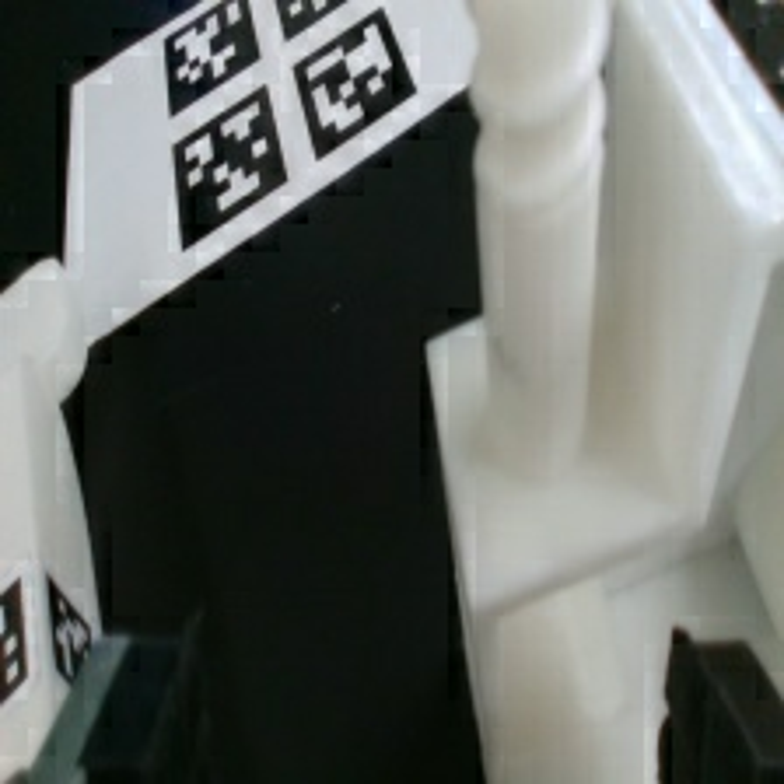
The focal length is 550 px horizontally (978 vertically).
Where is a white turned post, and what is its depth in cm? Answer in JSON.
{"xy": [537, 92], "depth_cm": 5.8}
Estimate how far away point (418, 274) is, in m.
0.20
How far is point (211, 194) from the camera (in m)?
0.25
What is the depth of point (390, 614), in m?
0.16
